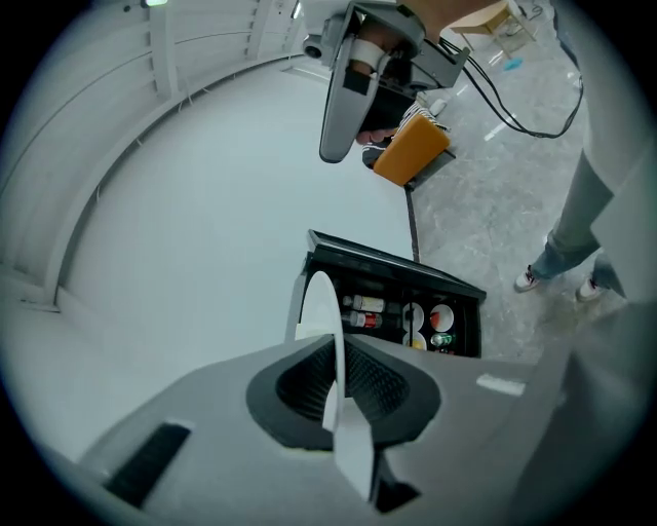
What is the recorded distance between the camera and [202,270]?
0.647 m

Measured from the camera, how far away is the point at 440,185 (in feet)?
3.880

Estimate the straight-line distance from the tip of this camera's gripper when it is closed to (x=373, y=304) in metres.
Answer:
0.550

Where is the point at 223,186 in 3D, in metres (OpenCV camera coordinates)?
(-0.669, -0.467, 0.799)

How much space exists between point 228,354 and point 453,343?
113.6 centimetres

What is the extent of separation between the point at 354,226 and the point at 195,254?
3.244 ft

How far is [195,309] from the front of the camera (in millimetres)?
584

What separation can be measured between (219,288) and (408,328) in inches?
36.80

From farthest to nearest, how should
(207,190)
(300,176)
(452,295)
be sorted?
(300,176)
(207,190)
(452,295)

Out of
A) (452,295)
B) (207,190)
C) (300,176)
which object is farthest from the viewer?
(300,176)

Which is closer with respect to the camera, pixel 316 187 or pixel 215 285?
pixel 215 285

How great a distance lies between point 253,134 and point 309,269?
1.367 meters

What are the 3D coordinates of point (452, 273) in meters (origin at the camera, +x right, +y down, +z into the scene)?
(0.893, 0.093, 0.968)

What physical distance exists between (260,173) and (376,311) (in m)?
1.096

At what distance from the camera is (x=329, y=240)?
72.6 centimetres

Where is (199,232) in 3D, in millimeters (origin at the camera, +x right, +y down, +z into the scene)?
(-707, -154, 685)

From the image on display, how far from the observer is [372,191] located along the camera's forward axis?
1.283 metres

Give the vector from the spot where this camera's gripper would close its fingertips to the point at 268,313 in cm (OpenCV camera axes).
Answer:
(-31.4, 20.7, 60.3)

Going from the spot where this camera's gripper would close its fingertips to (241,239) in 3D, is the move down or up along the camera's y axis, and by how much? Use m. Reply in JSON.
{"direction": "up", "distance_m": 0.168}

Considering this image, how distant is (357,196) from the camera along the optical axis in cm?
118.8

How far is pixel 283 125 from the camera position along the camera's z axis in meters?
1.155

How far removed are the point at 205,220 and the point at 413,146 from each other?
1.641m

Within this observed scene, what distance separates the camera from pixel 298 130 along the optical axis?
46.93 inches

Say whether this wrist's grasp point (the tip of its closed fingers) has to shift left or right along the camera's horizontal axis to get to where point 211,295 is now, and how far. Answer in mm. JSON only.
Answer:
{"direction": "left", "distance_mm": 582}

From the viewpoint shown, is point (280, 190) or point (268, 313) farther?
point (280, 190)

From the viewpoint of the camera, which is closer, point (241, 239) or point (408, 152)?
point (241, 239)

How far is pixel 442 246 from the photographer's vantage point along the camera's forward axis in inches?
42.88
